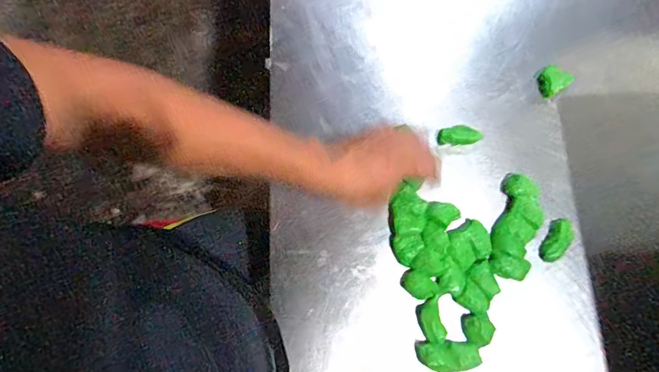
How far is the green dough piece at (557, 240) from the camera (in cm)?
52.1
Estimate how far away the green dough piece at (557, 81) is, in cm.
56.9
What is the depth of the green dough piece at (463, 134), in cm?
55.2
